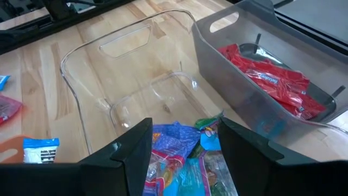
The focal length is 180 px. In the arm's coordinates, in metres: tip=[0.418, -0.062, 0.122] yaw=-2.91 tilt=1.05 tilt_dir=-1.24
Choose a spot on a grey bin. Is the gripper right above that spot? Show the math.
Grey bin: pixel (256, 103)
Where the gripper would land: (198, 170)
Error right in the picture: about 0.068 m
Error up in the picture: about 0.060 m
Picture right, in the arm's axes = (cos(yaw), sin(yaw)) = (cos(-2.91), sin(-2.91)) = (-0.973, -0.230)
Picture up, in the arm's axes = (-sin(yaw), cos(yaw)) = (0.230, -0.973)
Move = error right * picture right + error up * picture up = 0.068 * (-0.973, -0.230) + 0.060 * (0.230, -0.973) = (-0.052, -0.074) m
New position = tip + move = (0.418, -0.062) + (-0.052, -0.074) = (0.366, -0.136) m
Length of the move = sqrt((-0.052)^2 + (-0.074)^2) = 0.090 m
Lined up (within 0.02 m)? 0.090 >= 0.02, so no
